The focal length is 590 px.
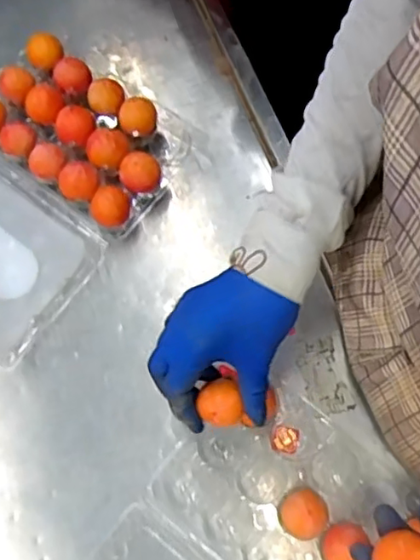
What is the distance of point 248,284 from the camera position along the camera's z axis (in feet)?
1.386

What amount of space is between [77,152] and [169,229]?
0.393ft

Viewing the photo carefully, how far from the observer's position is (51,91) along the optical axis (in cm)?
61.6

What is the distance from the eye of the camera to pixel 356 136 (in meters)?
0.410

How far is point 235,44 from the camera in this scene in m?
0.630

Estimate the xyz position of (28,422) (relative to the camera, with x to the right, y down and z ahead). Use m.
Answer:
(-0.171, 0.137, 0.563)

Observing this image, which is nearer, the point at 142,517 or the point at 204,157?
the point at 142,517

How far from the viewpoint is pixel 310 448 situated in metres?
0.522

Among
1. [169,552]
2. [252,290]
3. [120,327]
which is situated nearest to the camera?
[252,290]

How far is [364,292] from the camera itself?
0.434 m

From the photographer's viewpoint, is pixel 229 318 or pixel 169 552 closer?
pixel 229 318

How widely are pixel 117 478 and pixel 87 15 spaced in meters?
0.486

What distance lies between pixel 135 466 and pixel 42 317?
16.5 cm

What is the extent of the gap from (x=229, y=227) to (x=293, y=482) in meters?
0.251

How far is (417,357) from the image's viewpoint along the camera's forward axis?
13.25 inches

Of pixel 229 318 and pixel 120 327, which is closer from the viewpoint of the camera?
pixel 229 318

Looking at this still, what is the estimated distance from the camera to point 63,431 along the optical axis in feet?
1.833

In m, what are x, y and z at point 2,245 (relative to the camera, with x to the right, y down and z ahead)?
(-0.206, -0.033, 0.600)

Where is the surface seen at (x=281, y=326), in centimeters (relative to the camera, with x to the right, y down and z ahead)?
(5.3, 3.5, 42.8)

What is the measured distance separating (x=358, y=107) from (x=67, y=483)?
1.334ft

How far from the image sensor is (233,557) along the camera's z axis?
48.6 centimetres

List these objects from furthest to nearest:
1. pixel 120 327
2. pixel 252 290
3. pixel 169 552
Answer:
pixel 120 327
pixel 169 552
pixel 252 290

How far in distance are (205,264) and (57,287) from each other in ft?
0.475
